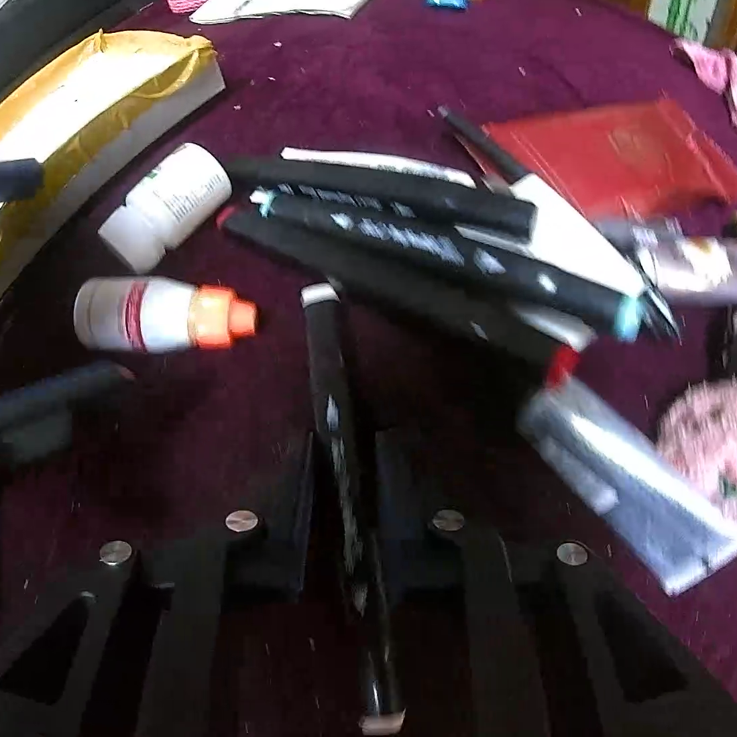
need width of the orange-capped bottle
I need it in cm. A rough figure will do.
The orange-capped bottle: about 3cm.
Nearer to camera: the silver tube, or the orange-capped bottle?
Should be the silver tube.
